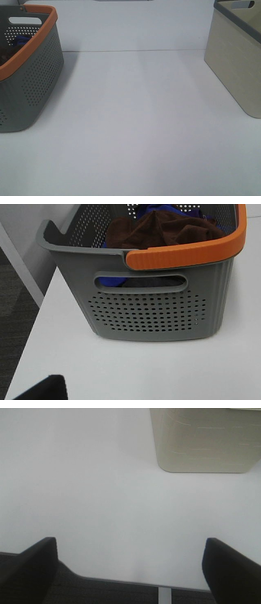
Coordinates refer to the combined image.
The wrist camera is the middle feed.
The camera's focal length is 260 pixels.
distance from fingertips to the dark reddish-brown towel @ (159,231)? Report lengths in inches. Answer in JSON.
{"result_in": 15.8}
